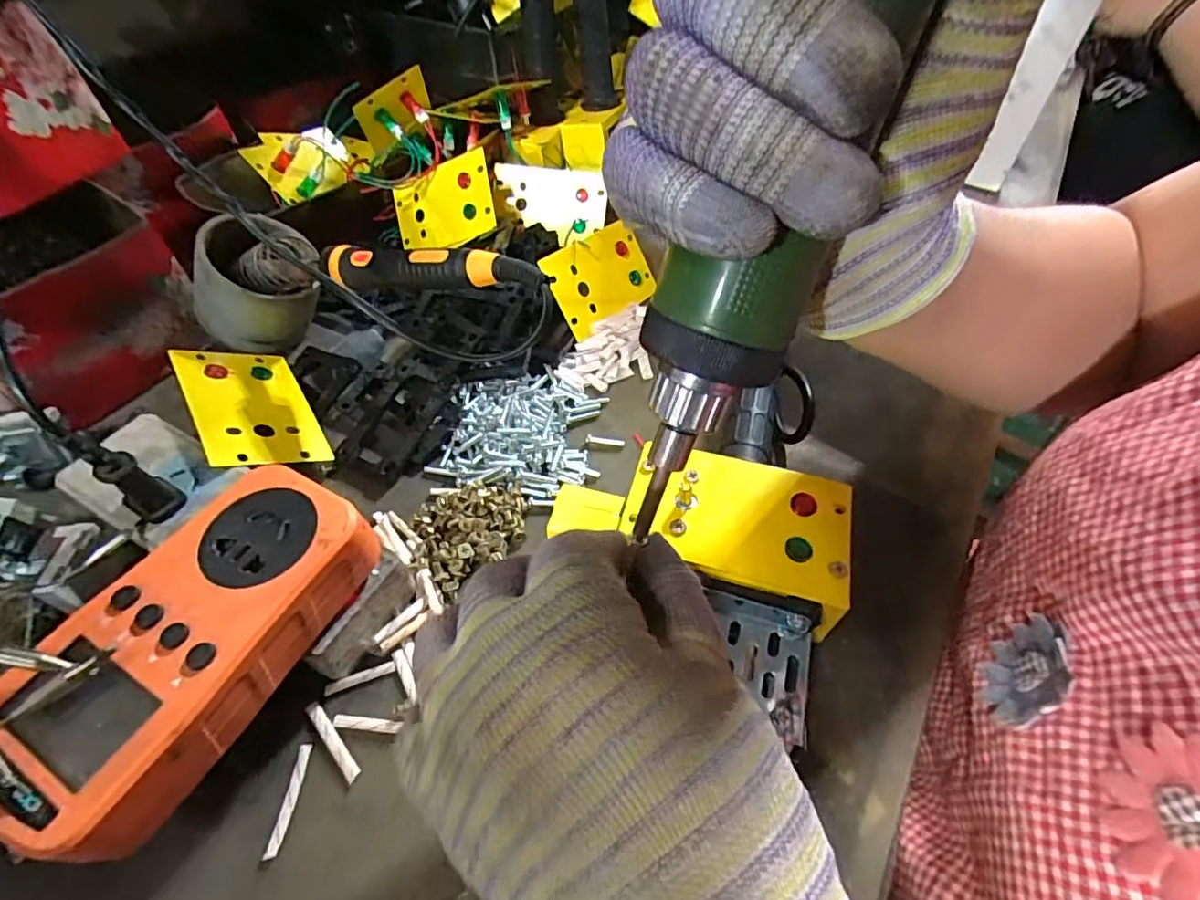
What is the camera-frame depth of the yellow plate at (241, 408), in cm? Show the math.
Edges: (168, 352), (334, 459)
Actual size parallel to the image plane: about 11.0 cm
Size in pixels = sqrt((334 - 168)^2 + (459 - 352)^2) = 197 px
Focal length: about 550 px
Depth = focal length * actual size / size in pixels = 550 * 11.0 / 197 = 30.7 cm
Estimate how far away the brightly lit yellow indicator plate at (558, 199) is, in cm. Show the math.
Edges: (496, 187), (607, 197)
Actual size parallel to the image plane: about 9.3 cm
Size in pixels = sqrt((607 - 496)^2 + (197 - 187)^2) = 111 px
Depth = focal length * actual size / size in pixels = 550 * 9.3 / 111 = 46.1 cm
